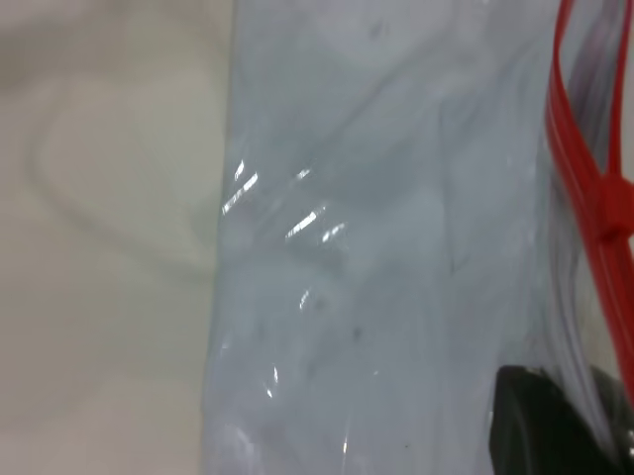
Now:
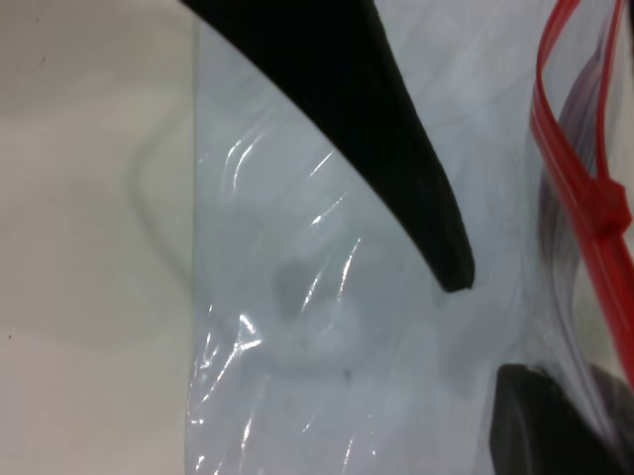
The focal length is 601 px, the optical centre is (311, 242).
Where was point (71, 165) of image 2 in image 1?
out of view
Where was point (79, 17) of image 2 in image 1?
out of view
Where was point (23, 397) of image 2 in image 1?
out of view
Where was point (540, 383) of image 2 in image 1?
on the gripper
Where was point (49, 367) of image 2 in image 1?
out of view
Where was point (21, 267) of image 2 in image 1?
out of view
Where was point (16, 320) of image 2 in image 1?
out of view
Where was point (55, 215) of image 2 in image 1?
out of view
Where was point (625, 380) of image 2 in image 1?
on the gripper
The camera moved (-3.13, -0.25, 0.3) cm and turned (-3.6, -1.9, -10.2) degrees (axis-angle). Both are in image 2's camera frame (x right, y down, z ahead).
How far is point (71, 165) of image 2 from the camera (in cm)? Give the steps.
Match in image 1: out of view, so can't triangulate
Depth: about 33.5 cm
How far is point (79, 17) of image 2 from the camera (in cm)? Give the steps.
Match in image 1: out of view, so can't triangulate
Depth: about 37.9 cm
